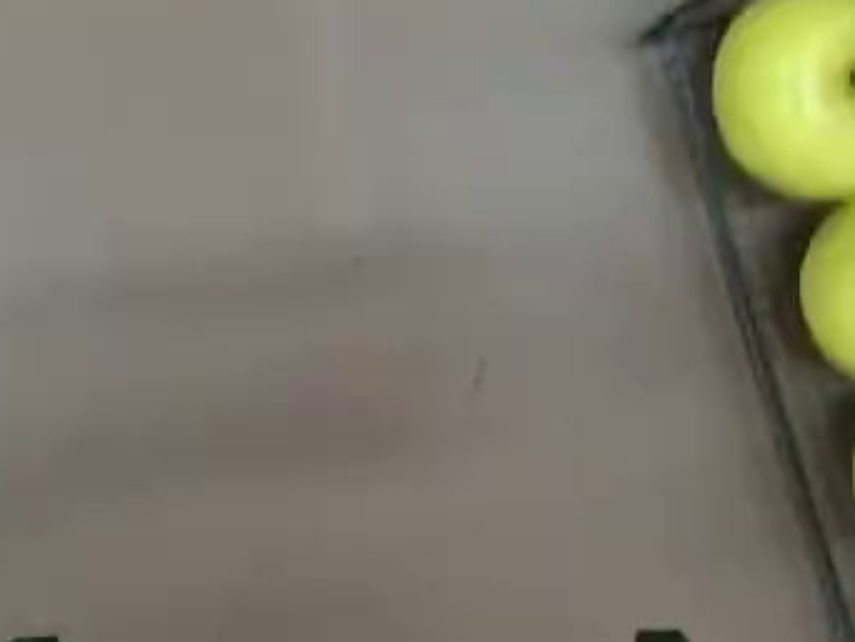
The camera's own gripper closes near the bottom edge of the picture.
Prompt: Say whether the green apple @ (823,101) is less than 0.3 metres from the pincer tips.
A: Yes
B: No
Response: B

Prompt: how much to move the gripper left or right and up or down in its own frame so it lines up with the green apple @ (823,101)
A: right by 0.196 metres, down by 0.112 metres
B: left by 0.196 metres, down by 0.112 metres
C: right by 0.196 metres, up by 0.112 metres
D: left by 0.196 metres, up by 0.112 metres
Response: C

